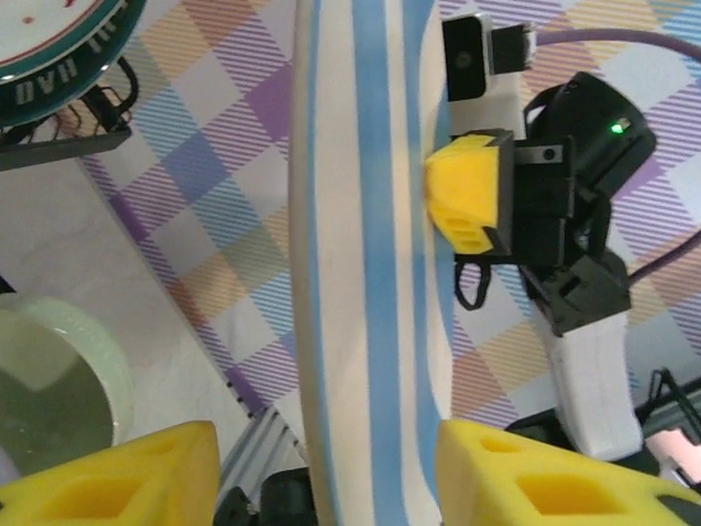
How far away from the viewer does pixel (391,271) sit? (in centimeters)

13.1 cm

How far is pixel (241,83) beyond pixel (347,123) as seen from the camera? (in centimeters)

66.7 cm

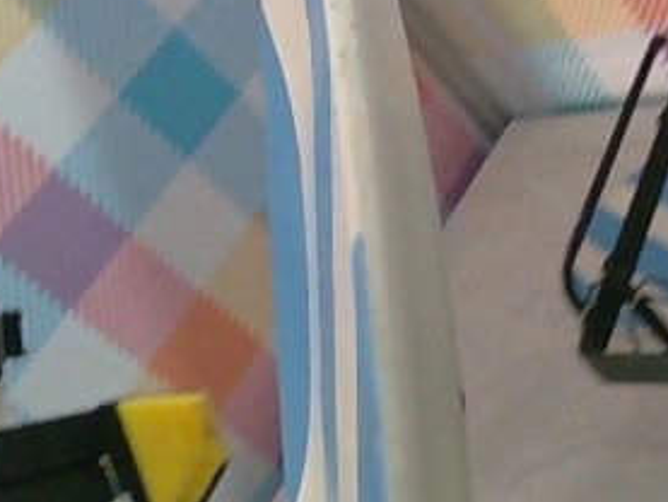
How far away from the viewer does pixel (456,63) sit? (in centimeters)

105.3 cm

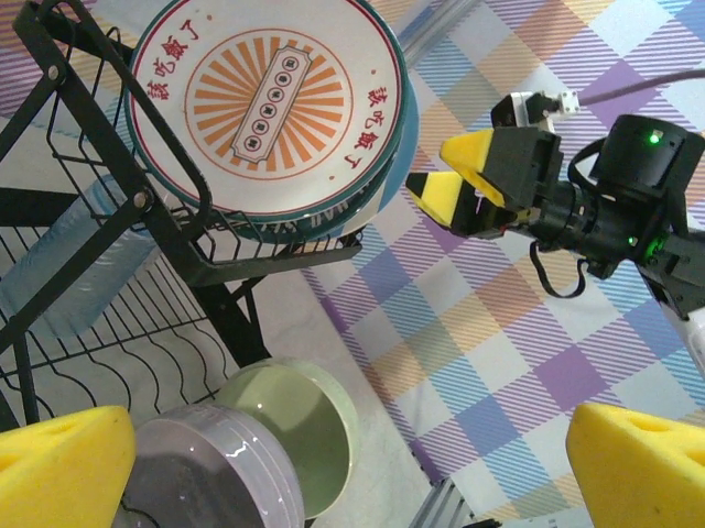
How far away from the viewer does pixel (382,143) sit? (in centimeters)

30.0 cm

